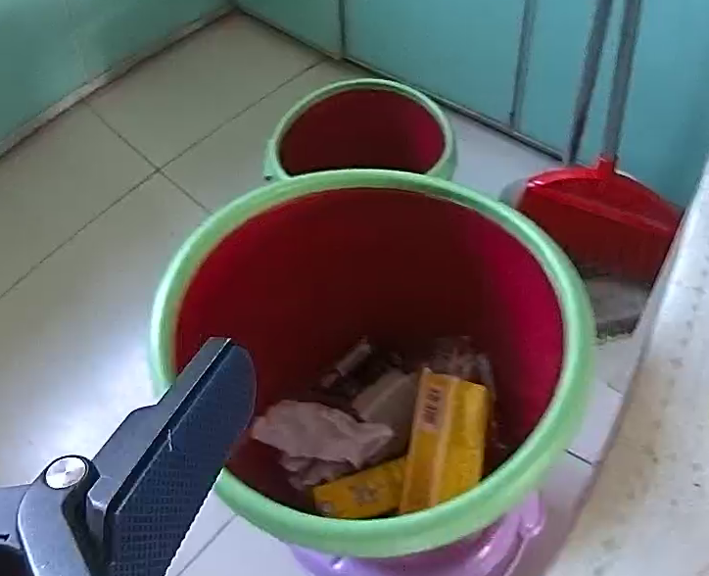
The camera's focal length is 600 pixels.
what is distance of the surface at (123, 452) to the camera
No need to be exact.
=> 9 centimetres
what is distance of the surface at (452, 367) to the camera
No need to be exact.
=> 49 centimetres
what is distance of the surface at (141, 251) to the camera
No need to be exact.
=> 101 centimetres
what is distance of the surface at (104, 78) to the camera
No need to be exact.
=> 129 centimetres
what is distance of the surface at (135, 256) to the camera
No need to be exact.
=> 101 centimetres
